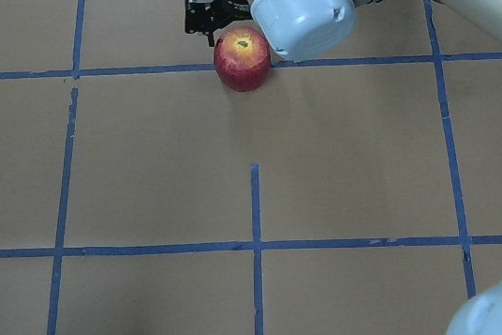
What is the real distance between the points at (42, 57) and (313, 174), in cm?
40.3
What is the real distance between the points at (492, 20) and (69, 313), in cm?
58.3
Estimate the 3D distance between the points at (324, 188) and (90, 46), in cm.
37.4
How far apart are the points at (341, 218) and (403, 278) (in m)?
0.097
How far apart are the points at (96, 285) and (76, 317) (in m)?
0.042
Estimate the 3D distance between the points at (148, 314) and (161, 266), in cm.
5.5
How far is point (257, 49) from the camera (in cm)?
81.1
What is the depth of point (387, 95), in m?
0.858
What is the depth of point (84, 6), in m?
0.940
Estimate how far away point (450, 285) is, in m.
0.754
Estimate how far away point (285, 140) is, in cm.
83.6
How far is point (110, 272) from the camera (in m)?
0.780
